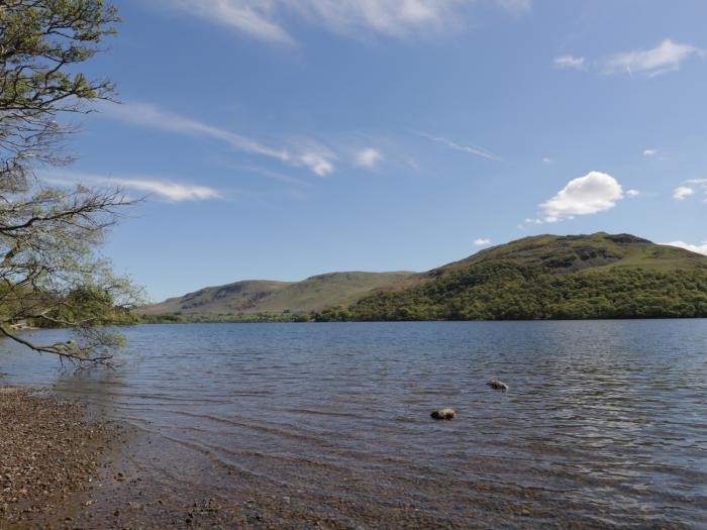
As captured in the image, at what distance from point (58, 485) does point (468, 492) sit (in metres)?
12.7

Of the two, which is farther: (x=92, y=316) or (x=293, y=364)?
(x=293, y=364)

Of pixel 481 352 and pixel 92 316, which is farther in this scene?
pixel 481 352

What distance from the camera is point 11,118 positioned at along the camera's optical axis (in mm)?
17703

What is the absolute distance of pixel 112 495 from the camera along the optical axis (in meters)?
13.7

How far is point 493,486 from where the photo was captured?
15078 millimetres

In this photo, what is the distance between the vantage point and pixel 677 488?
1480 cm

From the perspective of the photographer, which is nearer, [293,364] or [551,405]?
[551,405]

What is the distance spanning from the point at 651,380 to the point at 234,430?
112ft

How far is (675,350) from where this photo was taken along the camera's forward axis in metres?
62.4

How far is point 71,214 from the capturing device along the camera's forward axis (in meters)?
20.8

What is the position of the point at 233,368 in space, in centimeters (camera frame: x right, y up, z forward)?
(-1373, -1194, 5281)

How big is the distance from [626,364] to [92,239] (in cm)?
5108

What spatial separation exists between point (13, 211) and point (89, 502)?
12800mm

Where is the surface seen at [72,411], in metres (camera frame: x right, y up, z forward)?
(-16.78, -8.73, 27.45)

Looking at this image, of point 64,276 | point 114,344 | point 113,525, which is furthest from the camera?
point 114,344

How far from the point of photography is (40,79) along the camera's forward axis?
725 inches

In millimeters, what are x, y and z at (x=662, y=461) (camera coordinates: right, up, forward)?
(11658, -7441, 17391)

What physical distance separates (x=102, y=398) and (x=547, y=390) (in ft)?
107

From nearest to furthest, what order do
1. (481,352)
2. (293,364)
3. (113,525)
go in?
(113,525) < (293,364) < (481,352)

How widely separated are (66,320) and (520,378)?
36069mm

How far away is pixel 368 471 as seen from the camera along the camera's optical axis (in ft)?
54.2

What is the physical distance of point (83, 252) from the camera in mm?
24000
